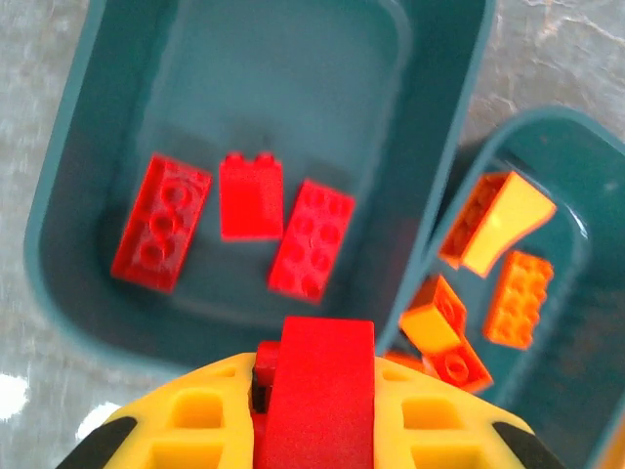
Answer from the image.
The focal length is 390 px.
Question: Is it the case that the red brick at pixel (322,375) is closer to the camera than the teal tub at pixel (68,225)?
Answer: Yes.

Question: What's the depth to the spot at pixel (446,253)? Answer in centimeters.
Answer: 24.8cm.

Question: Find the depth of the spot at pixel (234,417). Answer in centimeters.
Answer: 6.3cm.

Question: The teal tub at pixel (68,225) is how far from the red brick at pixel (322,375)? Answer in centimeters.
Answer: 15.2cm.

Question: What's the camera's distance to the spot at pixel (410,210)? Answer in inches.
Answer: 7.6in.

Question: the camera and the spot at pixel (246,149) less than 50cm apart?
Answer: Yes.

